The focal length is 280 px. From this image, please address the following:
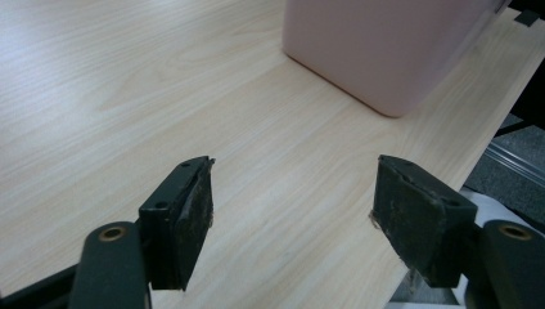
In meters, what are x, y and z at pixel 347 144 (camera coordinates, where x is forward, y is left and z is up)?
(0.221, -0.059, 0.008)

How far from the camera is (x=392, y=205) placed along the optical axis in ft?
0.294

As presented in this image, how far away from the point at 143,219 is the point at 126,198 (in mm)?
129

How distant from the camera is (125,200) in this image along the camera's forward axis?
0.179 metres

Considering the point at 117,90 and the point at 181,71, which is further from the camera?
the point at 181,71

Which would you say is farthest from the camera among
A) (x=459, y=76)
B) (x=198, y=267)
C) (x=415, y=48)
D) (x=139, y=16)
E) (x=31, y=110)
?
(x=139, y=16)

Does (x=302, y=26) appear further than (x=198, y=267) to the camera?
Yes

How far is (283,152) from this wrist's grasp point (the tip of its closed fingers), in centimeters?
9.9

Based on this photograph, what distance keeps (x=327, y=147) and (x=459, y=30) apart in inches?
4.45

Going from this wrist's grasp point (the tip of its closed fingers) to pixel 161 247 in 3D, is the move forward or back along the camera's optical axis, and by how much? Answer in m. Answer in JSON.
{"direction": "back", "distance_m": 0.045}

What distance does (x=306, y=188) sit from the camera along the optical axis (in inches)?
7.67

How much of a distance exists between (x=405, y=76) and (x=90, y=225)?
235 mm

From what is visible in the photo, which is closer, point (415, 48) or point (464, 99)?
point (415, 48)

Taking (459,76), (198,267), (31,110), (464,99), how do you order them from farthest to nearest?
(459,76) → (464,99) → (31,110) → (198,267)

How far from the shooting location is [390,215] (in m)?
0.091

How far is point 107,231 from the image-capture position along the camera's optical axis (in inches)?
2.64

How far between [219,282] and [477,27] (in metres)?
0.245

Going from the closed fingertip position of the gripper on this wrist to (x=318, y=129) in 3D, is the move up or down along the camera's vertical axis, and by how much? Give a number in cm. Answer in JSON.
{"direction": "up", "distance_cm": 2.8}

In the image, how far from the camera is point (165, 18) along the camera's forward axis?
12.33 inches

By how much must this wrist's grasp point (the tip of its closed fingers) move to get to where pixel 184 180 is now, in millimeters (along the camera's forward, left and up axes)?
(-32, 35, 0)

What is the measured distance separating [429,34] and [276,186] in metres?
0.140

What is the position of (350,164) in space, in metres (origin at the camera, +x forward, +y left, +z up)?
(0.210, -0.058, -0.007)

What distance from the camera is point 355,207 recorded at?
0.619 feet

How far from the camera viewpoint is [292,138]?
22.1 cm

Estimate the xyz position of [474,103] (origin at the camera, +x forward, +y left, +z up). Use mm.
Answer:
(263, -192, 48)

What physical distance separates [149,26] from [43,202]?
0.212 meters

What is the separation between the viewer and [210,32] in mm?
302
